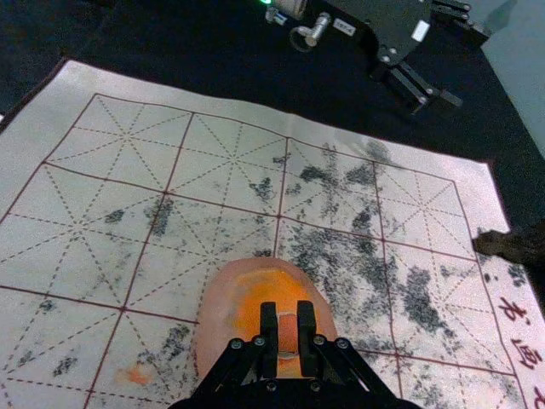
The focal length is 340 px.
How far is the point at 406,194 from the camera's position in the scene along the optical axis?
0.35 meters

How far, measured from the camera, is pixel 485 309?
0.29 metres

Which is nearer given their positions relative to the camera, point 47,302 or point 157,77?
point 47,302

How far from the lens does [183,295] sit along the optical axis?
23.8 cm

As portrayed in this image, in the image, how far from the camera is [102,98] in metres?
0.33

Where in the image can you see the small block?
(289,333)

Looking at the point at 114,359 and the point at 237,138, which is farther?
the point at 237,138

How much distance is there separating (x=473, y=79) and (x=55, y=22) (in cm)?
82.2

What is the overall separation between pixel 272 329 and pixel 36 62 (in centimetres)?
87.3

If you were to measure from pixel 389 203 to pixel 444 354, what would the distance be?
14.1 cm

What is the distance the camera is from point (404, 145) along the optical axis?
0.39 meters

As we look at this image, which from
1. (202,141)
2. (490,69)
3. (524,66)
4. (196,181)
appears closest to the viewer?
(196,181)

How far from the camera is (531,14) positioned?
520 mm

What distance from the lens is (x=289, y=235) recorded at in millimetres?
285

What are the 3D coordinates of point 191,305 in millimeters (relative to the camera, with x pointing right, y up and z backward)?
(-56, -71, -235)

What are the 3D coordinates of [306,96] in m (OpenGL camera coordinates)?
(0.044, 0.129, -0.400)

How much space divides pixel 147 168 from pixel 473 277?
1.013 feet

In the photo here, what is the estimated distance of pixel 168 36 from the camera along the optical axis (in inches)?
16.06
